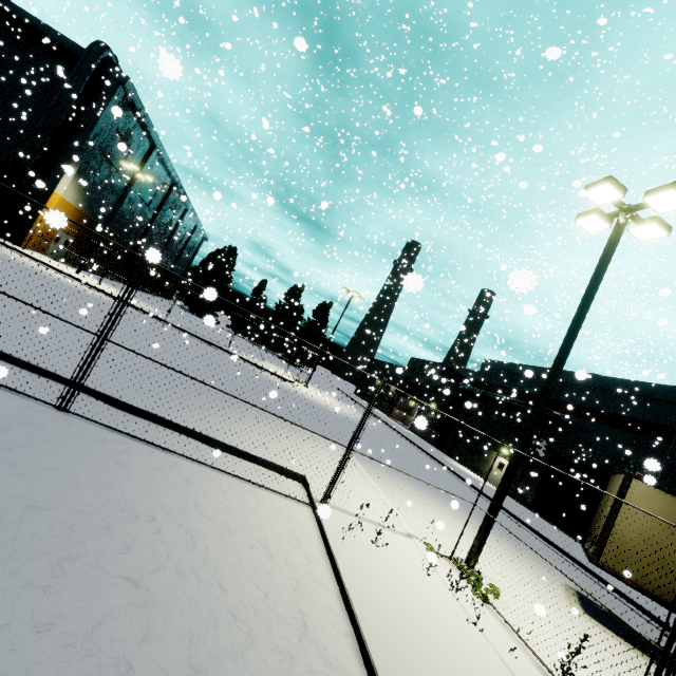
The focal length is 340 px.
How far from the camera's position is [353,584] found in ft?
16.0

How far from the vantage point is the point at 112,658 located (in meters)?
2.64

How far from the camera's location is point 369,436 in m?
21.7

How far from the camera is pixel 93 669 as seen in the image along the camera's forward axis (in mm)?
2520

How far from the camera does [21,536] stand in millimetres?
3254

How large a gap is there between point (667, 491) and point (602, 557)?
2.47 m

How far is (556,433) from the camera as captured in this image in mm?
25797

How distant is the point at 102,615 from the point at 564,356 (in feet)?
31.5

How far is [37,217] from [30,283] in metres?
14.7

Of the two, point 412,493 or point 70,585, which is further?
point 412,493

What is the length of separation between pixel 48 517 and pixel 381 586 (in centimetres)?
451

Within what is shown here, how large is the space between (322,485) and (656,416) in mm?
23389

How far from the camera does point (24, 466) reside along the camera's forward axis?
417cm

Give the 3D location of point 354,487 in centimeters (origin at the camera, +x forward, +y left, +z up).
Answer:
(925, -45, -409)

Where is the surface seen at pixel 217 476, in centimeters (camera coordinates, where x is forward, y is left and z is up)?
(632, 226, -260)

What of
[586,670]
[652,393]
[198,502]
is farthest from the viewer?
[652,393]

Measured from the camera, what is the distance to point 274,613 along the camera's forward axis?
3863 mm

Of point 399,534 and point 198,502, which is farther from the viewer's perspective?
point 399,534

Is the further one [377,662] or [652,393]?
[652,393]

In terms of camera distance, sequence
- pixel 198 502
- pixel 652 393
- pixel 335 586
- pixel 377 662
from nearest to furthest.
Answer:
pixel 377 662 → pixel 335 586 → pixel 198 502 → pixel 652 393

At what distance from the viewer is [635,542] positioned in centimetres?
906

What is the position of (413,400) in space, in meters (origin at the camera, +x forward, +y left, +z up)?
(45.34, -10.13, -8.43)

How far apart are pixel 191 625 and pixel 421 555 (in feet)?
17.5
